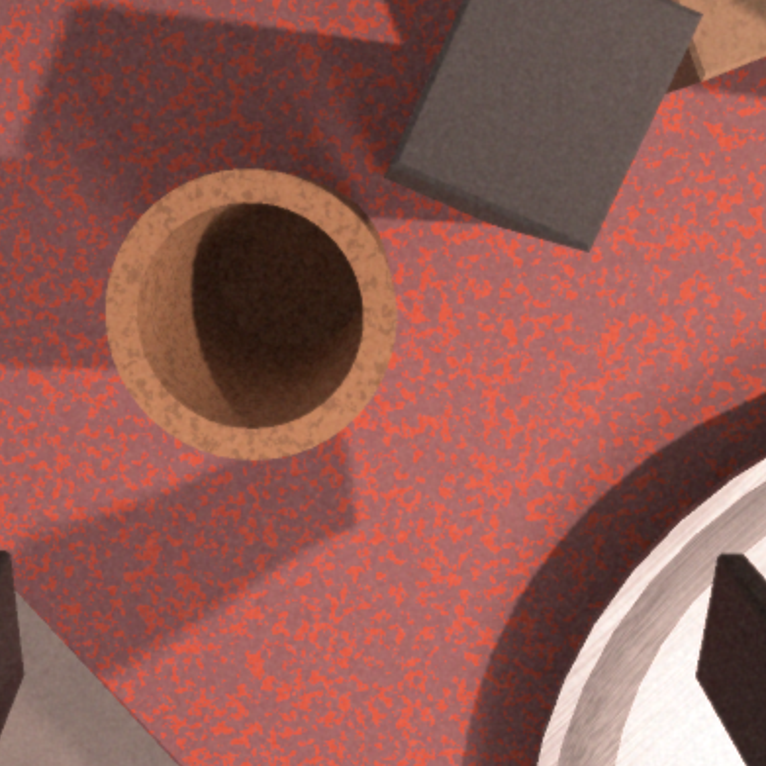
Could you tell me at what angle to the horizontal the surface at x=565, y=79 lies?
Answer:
about 0°
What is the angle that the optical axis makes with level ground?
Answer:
about 78°
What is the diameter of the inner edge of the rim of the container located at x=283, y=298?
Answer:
about 1.3 inches
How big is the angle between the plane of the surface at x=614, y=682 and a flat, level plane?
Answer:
about 22°
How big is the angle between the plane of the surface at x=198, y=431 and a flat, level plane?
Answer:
about 0°
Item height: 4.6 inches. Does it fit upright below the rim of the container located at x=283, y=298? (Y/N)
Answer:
N
